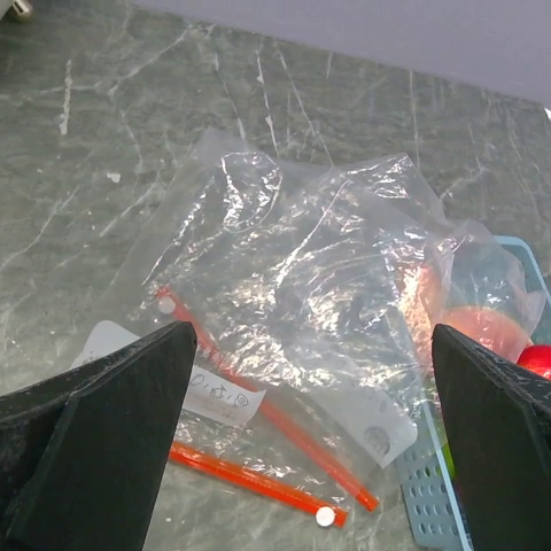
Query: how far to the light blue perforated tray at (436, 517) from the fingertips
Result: 11.5 in
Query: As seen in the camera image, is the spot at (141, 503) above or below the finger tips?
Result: below
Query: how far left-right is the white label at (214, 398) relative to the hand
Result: 3.7 in to the left
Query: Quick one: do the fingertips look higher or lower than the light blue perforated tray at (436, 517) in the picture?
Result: higher
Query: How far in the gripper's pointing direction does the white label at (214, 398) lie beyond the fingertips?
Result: 2.8 in
